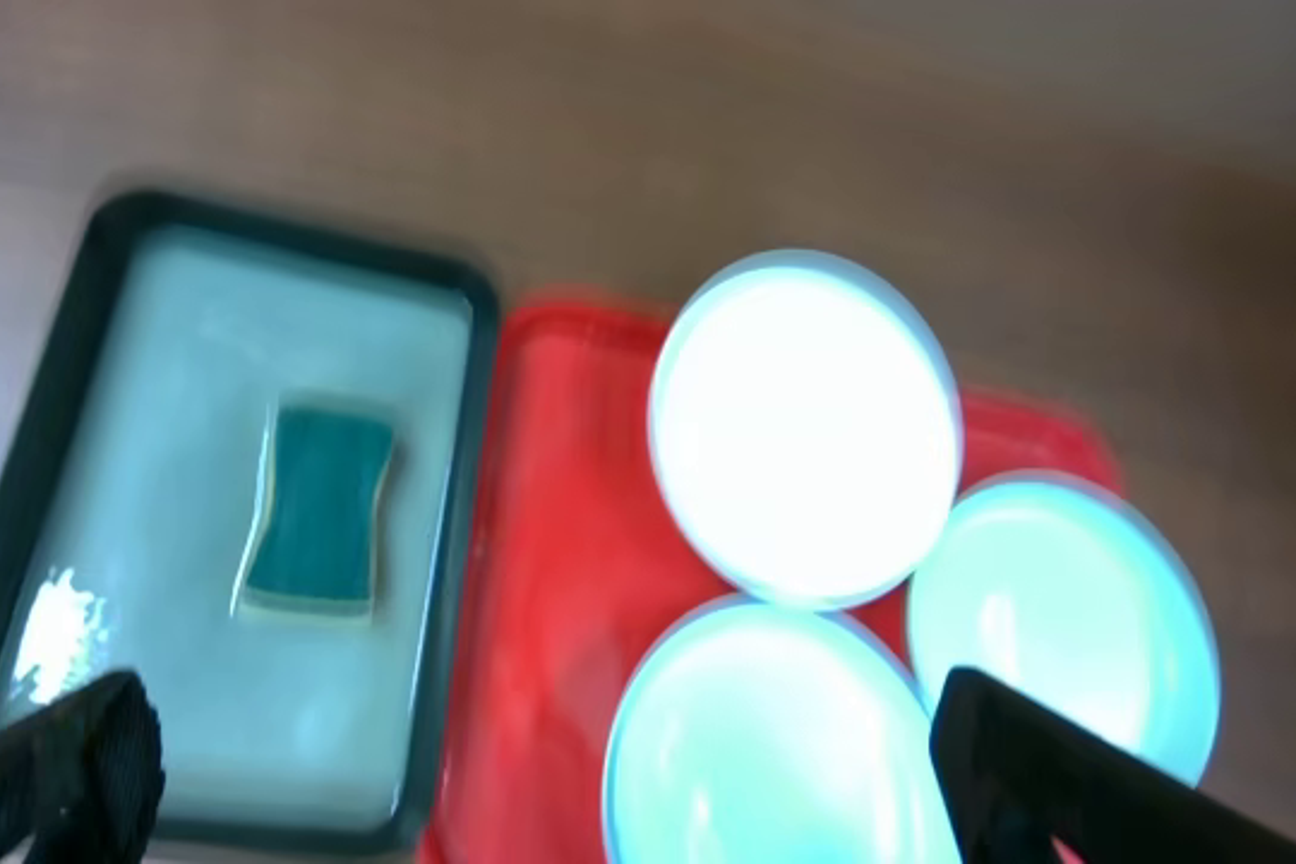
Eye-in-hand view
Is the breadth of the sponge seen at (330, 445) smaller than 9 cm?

yes

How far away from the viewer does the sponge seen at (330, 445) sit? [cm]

roughly 35 cm

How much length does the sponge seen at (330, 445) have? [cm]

roughly 9 cm

